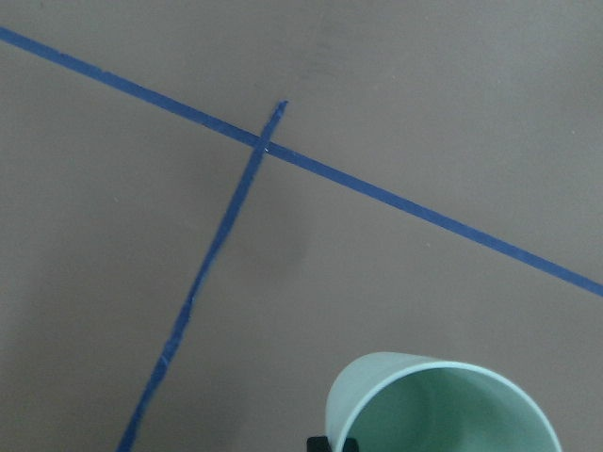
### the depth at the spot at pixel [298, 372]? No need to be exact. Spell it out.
thirteen inches

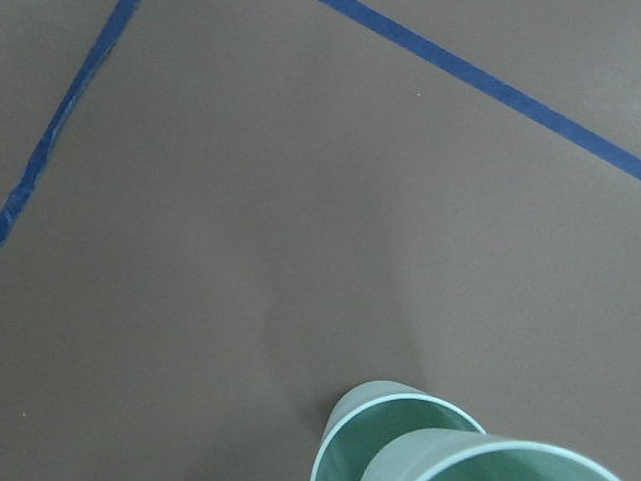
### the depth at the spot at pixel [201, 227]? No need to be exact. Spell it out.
twelve inches

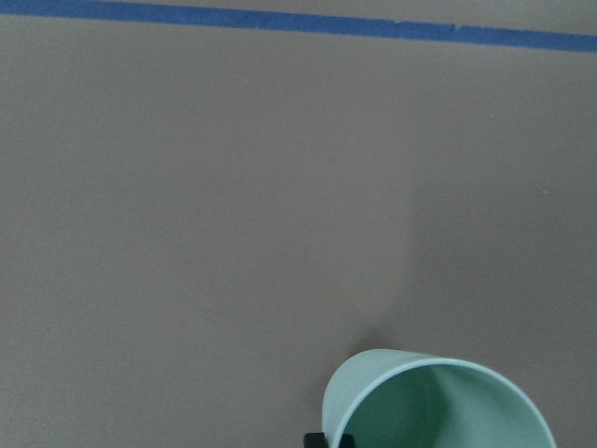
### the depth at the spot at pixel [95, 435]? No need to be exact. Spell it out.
nine inches

